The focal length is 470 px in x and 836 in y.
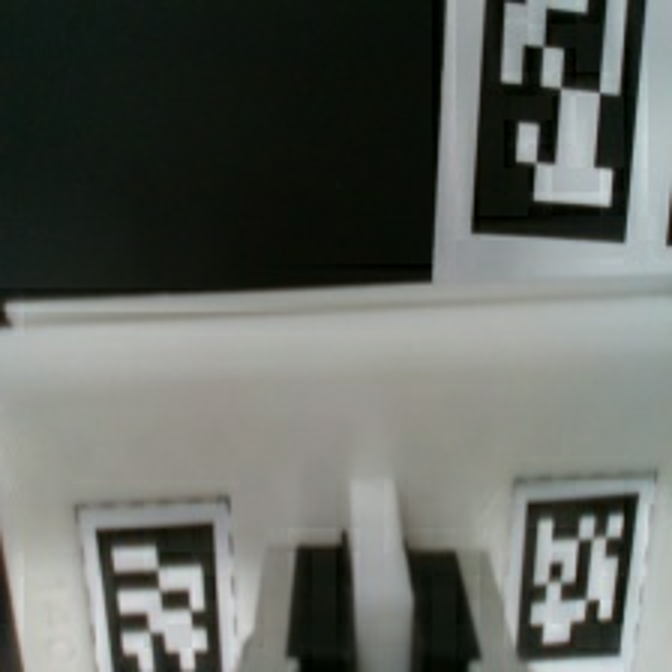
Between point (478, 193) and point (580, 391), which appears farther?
point (478, 193)

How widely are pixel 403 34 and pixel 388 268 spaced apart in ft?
0.12

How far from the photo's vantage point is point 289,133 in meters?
0.13

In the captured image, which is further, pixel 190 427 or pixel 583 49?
pixel 583 49

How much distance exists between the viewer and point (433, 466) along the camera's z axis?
0.371 ft

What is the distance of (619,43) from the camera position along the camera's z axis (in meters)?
0.14

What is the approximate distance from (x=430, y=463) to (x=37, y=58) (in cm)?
11.4

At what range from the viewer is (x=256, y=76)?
0.416 feet

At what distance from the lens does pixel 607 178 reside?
142 millimetres

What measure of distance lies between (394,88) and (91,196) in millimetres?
83

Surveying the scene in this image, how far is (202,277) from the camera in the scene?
130mm

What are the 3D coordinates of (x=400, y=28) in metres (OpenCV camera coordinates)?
(0.016, -0.046, 0.130)

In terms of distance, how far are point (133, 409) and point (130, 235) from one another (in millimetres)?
33

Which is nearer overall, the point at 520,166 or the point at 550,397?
the point at 550,397

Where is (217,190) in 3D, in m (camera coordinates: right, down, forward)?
(-0.033, -0.021, 0.129)

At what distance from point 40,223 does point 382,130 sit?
92 millimetres

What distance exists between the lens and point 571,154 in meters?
0.14

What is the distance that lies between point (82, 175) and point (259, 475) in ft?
0.21

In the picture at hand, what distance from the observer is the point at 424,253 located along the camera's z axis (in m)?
0.14

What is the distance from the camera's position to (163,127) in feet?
0.41

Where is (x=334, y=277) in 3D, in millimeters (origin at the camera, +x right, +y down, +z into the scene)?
(-2, -9, 135)
